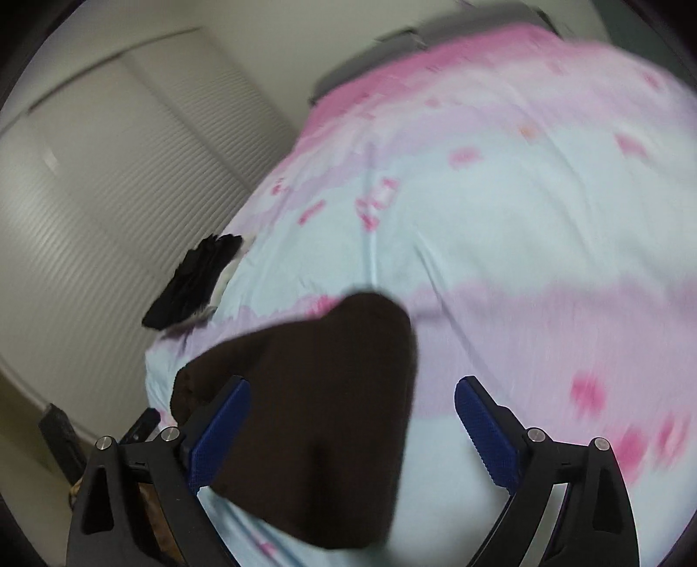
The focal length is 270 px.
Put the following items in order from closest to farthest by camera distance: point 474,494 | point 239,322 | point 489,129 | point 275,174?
point 474,494, point 489,129, point 239,322, point 275,174

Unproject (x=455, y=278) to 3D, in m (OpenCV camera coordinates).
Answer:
(0.096, -0.019, 0.234)

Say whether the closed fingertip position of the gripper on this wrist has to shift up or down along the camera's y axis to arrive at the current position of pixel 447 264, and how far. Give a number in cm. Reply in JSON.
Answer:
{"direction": "up", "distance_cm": 7.0}

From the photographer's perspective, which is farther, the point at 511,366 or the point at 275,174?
the point at 275,174

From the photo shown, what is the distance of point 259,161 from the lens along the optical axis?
181.0cm

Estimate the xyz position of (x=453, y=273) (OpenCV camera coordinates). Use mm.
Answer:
(95, -24, 237)

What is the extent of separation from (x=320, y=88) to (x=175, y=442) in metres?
2.253

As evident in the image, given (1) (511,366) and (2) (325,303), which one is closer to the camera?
(1) (511,366)

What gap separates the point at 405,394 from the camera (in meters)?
0.191

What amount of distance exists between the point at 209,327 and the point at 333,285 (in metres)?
0.385

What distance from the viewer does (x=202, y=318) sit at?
0.576 metres

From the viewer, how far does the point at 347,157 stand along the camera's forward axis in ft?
1.834

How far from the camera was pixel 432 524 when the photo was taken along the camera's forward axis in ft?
0.392

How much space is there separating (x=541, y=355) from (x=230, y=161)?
2030 millimetres

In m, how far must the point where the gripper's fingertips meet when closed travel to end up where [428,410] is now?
0.095

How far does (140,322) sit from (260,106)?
6.608ft

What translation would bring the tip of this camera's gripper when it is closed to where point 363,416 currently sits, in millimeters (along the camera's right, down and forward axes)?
(8, 50, 56)

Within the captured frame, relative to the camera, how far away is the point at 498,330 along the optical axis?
0.616 ft

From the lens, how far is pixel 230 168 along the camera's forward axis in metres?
1.592

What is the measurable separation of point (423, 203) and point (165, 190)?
5.178 ft

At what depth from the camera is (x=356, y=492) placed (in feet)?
0.493

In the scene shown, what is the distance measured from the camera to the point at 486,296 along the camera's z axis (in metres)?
0.207

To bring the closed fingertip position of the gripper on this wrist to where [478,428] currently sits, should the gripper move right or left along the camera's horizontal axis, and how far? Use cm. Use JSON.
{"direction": "right", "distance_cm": 4.6}

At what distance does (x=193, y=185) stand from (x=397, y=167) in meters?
1.527

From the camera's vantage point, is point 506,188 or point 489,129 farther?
point 489,129

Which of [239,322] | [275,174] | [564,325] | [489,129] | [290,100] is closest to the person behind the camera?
[564,325]

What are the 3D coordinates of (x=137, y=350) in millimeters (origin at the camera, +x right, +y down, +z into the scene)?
(-1052, 248, 989)
